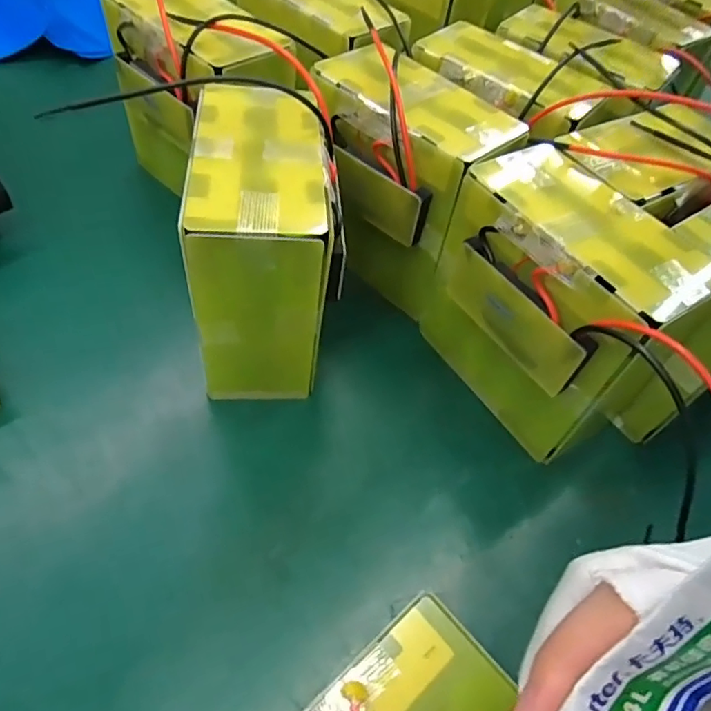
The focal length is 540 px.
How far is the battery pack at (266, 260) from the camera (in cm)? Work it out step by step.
Endpoints: (256, 87), (256, 399)
True size ~ 20.4 cm
Size in the image = 399 - 87 = 312 px
Distance = focal length * true size / size in the image = 540 * 20.4 / 312 = 35.3 cm
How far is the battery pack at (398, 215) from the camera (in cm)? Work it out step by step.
Endpoints: (473, 93), (360, 277)
True size ~ 16.1 cm
Size in the image = sqrt((473 - 360)**2 + (277 - 93)**2) = 216 px
Distance = focal length * true size / size in the image = 540 * 16.1 / 216 = 40.2 cm
